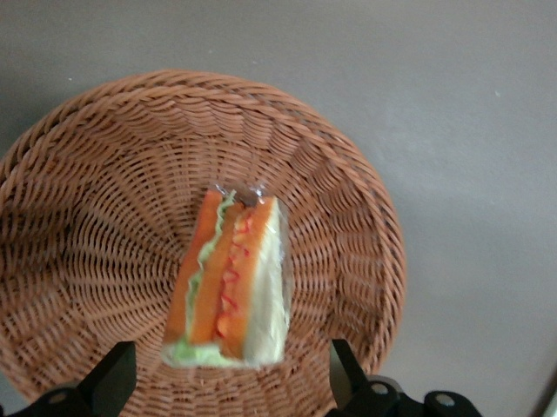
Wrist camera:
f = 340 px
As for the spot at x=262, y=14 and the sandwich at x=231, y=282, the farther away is the spot at x=262, y=14.
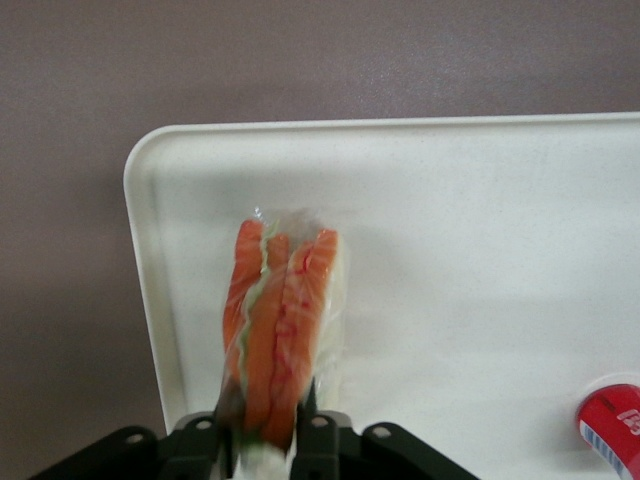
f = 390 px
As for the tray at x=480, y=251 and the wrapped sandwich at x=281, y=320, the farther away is the tray.
